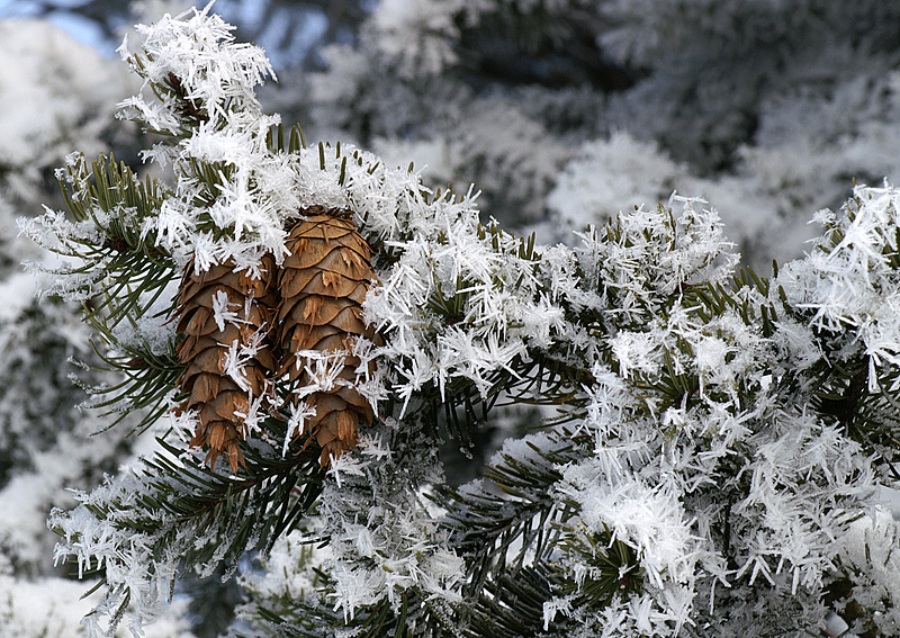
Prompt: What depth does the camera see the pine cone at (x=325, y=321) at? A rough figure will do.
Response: 32 centimeters

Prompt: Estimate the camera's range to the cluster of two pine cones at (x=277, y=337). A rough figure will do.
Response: 33 centimeters

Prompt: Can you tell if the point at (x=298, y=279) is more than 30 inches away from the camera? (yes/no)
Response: No

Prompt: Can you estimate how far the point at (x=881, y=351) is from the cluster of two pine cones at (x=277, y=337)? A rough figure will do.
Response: 17 centimeters

